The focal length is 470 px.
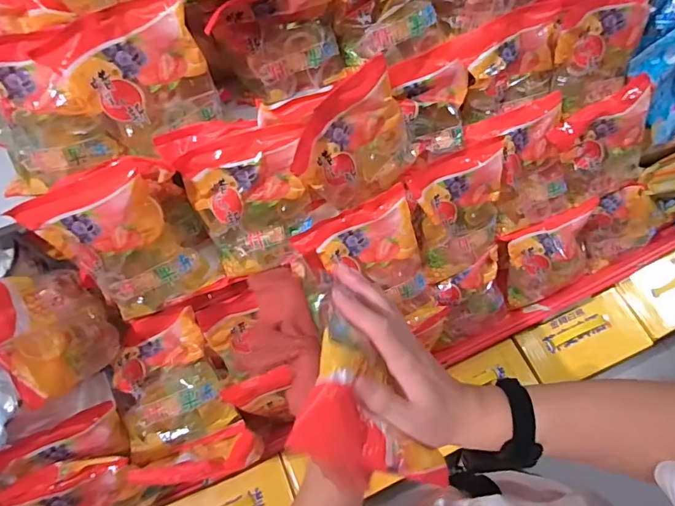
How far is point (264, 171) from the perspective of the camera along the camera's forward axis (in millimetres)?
596

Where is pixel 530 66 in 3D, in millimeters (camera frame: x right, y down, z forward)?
(288, -279, 694)

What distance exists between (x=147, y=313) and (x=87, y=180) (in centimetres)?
19.5

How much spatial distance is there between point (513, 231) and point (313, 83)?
1.246 feet

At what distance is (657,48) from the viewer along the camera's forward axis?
2.247ft

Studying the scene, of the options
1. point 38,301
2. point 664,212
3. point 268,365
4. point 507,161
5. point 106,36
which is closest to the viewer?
point 268,365

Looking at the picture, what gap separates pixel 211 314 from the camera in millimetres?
598

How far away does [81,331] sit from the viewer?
2.049 ft

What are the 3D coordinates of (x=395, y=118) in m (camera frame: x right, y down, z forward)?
(0.076, -0.173, 0.606)

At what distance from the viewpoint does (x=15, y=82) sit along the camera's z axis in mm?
561

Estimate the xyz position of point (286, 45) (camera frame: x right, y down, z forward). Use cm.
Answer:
(-6.5, -26.9, 61.8)

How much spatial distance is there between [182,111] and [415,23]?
0.328m

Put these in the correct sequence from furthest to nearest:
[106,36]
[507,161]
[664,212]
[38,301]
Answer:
[664,212] → [507,161] → [38,301] → [106,36]

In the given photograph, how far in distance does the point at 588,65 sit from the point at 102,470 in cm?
85.1

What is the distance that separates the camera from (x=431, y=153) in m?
0.693

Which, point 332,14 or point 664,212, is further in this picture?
point 664,212

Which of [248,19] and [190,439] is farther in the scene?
[190,439]

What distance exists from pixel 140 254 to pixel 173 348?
0.473ft

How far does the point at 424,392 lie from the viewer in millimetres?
401

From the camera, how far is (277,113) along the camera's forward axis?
614 millimetres

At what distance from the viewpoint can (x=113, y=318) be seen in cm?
68.4

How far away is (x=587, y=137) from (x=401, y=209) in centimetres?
31.4

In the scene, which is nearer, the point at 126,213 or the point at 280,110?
the point at 126,213
